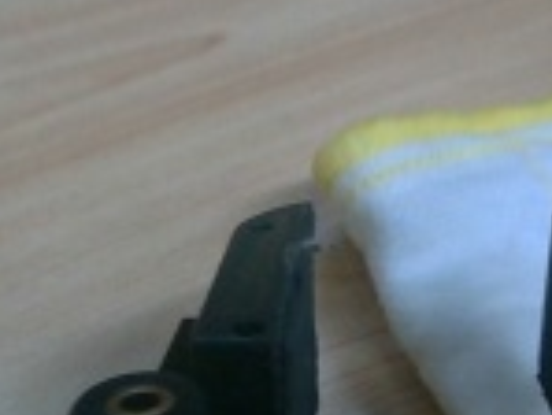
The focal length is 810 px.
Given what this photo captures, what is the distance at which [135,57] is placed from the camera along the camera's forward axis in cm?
17.2

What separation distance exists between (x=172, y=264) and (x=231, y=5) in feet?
0.228

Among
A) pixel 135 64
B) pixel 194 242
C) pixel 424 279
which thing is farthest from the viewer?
pixel 135 64

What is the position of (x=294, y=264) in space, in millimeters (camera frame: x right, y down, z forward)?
(2, 6, 89)

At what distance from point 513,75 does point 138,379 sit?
128 mm

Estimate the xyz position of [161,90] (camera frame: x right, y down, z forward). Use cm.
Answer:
(-2.3, -2.3, 16.6)

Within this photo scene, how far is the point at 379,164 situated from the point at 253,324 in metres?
0.061

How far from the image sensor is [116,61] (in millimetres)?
170

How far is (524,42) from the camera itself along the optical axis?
0.182 metres

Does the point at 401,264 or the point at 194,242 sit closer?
the point at 401,264

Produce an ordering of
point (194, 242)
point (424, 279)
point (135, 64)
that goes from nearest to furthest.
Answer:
point (424, 279) < point (194, 242) < point (135, 64)

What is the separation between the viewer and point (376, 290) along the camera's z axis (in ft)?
0.430

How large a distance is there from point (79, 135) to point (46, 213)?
0.019m

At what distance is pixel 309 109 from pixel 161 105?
0.029 meters

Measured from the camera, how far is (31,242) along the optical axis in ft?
0.468

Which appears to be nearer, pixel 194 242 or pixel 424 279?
pixel 424 279

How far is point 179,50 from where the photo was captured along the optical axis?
0.174 m

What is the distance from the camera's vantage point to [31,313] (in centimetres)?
13.4

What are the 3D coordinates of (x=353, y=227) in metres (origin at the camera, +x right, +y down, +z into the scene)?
(0.013, 0.003, 0.132)

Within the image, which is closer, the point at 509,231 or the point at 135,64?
the point at 509,231

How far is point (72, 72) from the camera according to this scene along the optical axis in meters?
0.168

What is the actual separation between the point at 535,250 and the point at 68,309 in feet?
0.250

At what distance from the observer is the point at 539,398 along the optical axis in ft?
0.331
